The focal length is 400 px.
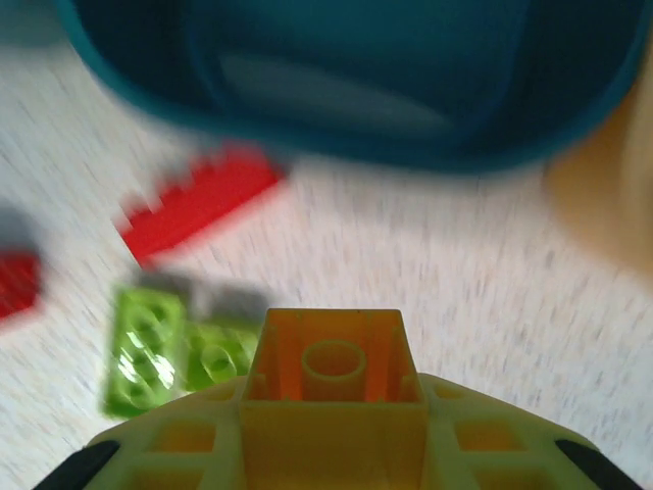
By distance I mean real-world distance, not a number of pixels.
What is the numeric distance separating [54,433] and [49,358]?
0.132 feet

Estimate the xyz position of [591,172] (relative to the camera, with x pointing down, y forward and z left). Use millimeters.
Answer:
(-28, 145, -96)

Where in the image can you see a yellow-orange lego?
(331, 376)

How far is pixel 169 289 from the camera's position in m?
0.188

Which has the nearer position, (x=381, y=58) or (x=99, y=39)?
(x=99, y=39)

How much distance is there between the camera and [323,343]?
8.8 centimetres

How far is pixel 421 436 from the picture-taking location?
64mm

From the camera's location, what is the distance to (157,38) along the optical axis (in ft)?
0.470

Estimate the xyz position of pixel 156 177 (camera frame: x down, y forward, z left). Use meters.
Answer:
(-0.033, 0.180, 0.078)

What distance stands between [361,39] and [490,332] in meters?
0.141

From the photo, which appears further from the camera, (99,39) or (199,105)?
(199,105)

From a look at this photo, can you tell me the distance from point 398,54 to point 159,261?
0.459 ft

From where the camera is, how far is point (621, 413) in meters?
0.186

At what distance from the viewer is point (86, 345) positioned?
0.194m

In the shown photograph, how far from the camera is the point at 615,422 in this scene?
18.7 centimetres

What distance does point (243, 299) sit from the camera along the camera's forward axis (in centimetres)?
18.7

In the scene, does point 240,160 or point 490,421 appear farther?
point 240,160

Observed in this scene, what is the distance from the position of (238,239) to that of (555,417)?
0.171 m
